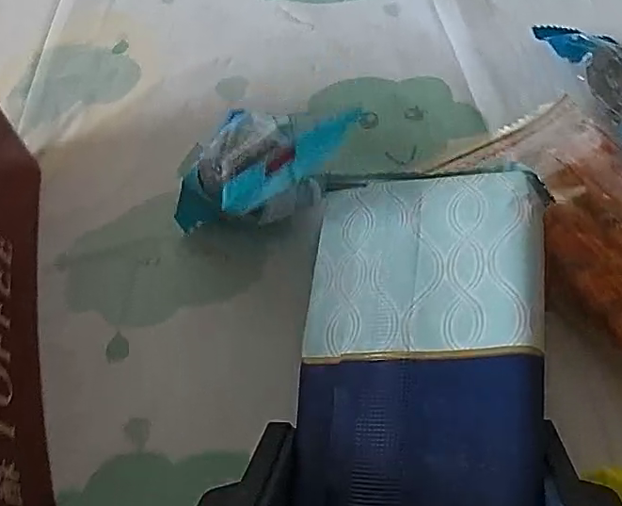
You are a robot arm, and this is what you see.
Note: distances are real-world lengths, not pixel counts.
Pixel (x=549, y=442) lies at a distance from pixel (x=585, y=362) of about 0.042 meters.
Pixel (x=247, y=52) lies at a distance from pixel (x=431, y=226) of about 0.120 meters.
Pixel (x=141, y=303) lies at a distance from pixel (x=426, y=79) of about 0.116 meters.
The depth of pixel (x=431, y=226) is 0.123 meters.
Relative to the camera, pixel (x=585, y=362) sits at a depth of 0.129 meters.
